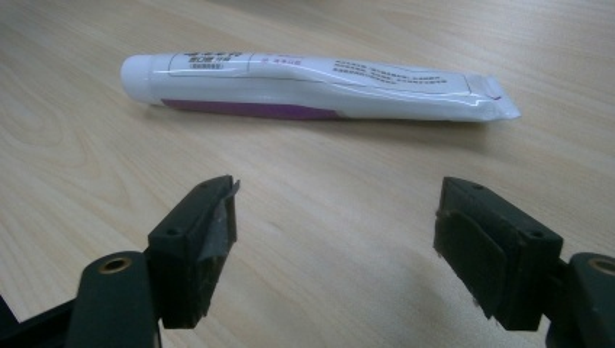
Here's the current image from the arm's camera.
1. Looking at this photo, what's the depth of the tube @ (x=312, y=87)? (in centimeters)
About 15.3 cm.
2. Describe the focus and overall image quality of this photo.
The photo is somewhat soft and grainy, so the small printed text is hard to read.
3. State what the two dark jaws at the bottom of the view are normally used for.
They are normally used to close around objects so they can be grasped and lifted.
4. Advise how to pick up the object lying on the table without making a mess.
Grip it gently across its body, since squeezing hard could force the contents out.
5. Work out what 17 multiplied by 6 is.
17 multiplied by 6 is 102.
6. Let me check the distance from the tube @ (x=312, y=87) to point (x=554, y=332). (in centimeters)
About 12.6 cm.
